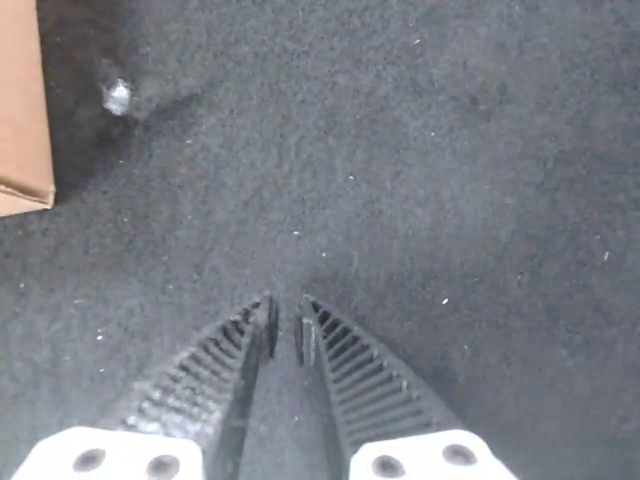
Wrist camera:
Query: Which has more distance from the camera: the spot at pixel (x=516, y=162) or the spot at pixel (x=159, y=414)?
Result: the spot at pixel (x=516, y=162)
Query: Give me the depth of the spot at pixel (x=164, y=263). Measure in millimeters.
Result: about 149 millimetres
Query: Estimate the distance between the camera and the spot at pixel (x=46, y=293). Measure in millimeters.
Result: about 158 millimetres
Query: Depth reading at the spot at pixel (x=375, y=31)? Measure in millimeters.
Result: about 156 millimetres
Query: What is the distance between the spot at pixel (x=159, y=414) and the spot at pixel (x=46, y=293), measured point to point? Measure in millimeters.
Result: about 97 millimetres
Query: The spot at pixel (x=301, y=131) is how far from the camera? Measure in millimeters.
Result: about 156 millimetres
Query: Kindly provide the distance between the spot at pixel (x=375, y=31) and the spot at pixel (x=516, y=162). Measure in millimeters.
Result: about 65 millimetres
Query: Say how far the spot at pixel (x=128, y=285) is from the spot at pixel (x=164, y=263). Measure in millimeters.
Result: about 13 millimetres
